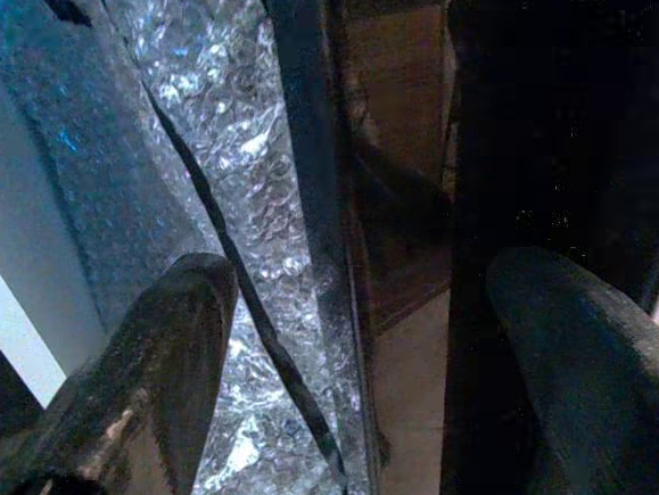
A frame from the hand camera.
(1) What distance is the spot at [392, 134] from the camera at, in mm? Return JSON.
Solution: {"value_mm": 93}
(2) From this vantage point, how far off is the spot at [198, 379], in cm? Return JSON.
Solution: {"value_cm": 7.3}
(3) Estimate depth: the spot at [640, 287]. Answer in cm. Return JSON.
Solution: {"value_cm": 8.4}
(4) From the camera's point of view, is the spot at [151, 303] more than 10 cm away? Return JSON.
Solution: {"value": false}
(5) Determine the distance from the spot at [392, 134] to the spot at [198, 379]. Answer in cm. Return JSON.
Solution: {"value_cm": 5.8}
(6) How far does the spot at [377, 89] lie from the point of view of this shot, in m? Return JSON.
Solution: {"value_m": 0.088}
